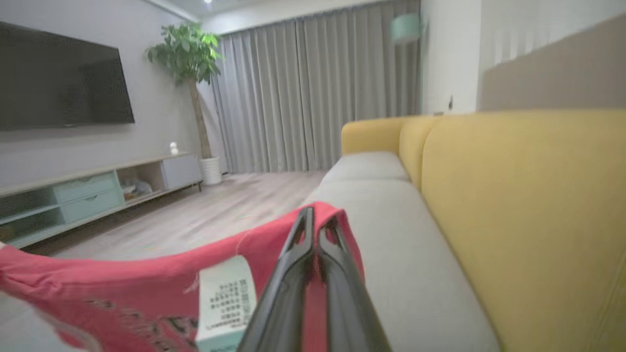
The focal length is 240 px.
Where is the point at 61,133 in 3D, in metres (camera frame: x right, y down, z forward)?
(-2.028, -0.501, 1.846)

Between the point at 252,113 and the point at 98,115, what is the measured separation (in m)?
1.954

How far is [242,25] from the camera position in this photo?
3.278 meters

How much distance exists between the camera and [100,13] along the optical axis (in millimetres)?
2113

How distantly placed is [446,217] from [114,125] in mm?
2874

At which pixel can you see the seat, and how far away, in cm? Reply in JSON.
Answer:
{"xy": [391, 234], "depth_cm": 69.8}

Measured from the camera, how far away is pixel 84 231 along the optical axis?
1.984 m

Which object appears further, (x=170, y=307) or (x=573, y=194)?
(x=573, y=194)

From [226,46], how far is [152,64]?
46.50 inches

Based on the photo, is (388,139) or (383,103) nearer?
(388,139)

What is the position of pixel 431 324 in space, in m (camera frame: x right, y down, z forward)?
(0.200, 0.220, 0.405)

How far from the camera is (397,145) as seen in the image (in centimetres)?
241.1

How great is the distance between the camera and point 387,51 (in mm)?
2999

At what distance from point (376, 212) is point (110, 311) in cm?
80.2

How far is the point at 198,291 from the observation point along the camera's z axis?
122 mm

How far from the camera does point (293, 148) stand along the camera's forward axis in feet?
12.050

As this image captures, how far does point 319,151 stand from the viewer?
3.589 meters

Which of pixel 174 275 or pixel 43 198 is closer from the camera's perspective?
pixel 174 275
